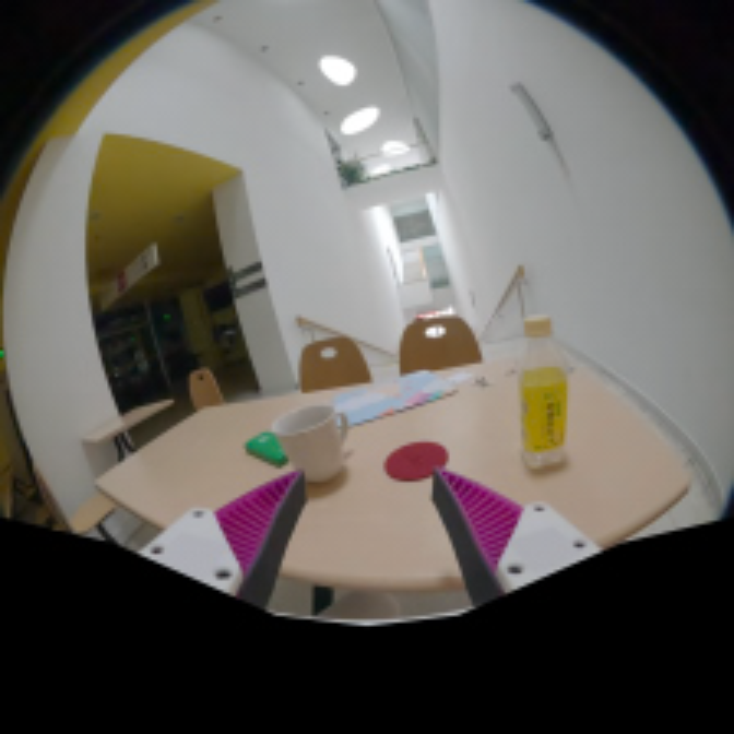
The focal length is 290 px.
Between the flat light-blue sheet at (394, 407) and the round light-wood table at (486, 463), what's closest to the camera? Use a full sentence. Looking at the flat light-blue sheet and the round light-wood table, what sits nearer the lens is the round light-wood table.
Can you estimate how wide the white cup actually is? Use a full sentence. A gripper closing on the white cup needs an opening of about 8.4cm.
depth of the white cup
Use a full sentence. The camera sees the white cup at a depth of 35.6cm.
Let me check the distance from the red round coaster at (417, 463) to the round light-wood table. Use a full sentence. In the real scene, the red round coaster and the round light-wood table are separated by 9.4cm, point to point.
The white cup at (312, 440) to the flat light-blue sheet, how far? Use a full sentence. Going straight from the white cup to the flat light-blue sheet covers 25.6cm.
